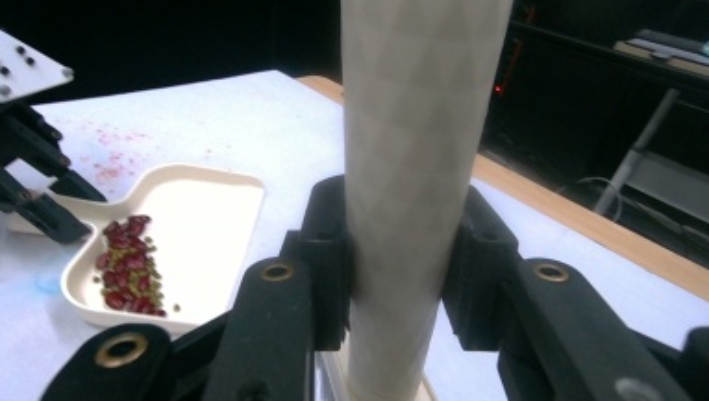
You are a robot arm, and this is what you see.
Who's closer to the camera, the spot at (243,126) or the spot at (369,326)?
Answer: I'd say the spot at (369,326).
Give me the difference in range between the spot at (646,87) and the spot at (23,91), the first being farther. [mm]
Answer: Looks like 1132 mm.
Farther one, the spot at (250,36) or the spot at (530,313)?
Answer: the spot at (250,36)
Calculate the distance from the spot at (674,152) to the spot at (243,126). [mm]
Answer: Close to 1521 mm.
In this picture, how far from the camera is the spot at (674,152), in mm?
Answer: It's 1370 mm away.
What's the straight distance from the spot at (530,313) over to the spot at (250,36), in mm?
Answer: Roughly 1473 mm in a straight line.
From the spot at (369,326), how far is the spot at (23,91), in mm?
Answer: It's about 264 mm.
